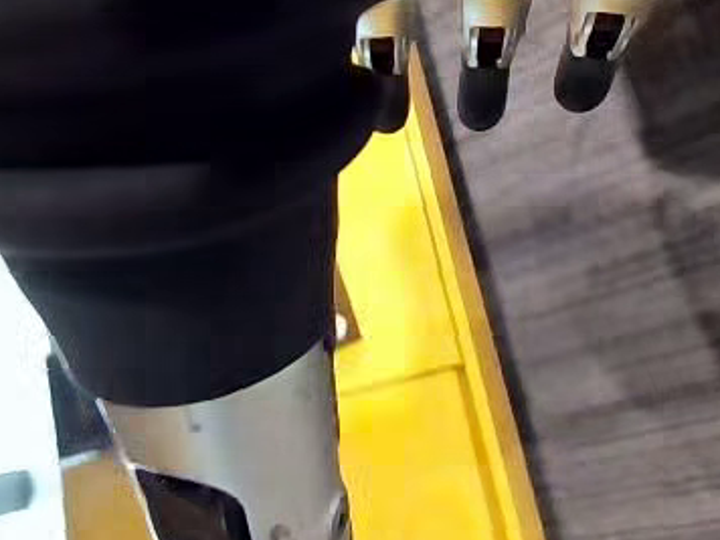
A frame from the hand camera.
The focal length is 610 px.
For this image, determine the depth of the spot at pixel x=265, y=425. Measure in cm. ~7.7 cm
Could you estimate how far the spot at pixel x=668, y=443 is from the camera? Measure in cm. ~54.5 cm
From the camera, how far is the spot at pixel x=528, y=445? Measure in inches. ~24.0 in
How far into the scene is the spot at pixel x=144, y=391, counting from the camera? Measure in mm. ~72 mm
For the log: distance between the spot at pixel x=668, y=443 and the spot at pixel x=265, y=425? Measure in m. ~0.569 m
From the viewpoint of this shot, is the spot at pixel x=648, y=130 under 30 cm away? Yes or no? no
